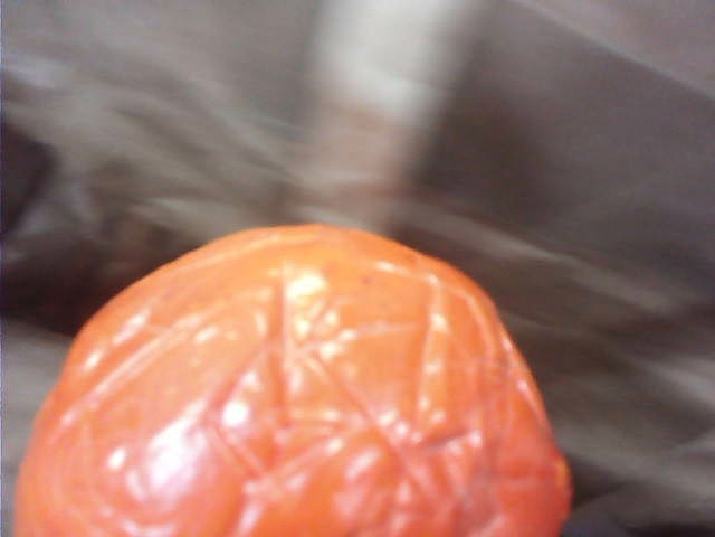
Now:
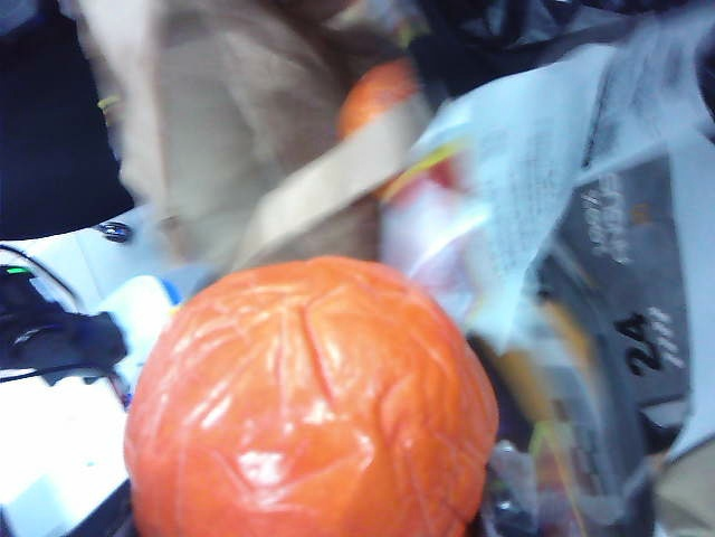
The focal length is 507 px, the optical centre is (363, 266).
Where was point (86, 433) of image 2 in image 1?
out of view
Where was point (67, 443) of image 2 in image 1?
out of view
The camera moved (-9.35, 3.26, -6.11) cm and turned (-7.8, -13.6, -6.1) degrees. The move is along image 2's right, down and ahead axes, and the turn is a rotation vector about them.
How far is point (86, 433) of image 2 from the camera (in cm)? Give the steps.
Match in image 1: out of view, so can't triangulate
Depth ≈ 50.9 cm
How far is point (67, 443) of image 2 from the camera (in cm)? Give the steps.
Match in image 1: out of view, so can't triangulate
Depth ≈ 51.4 cm
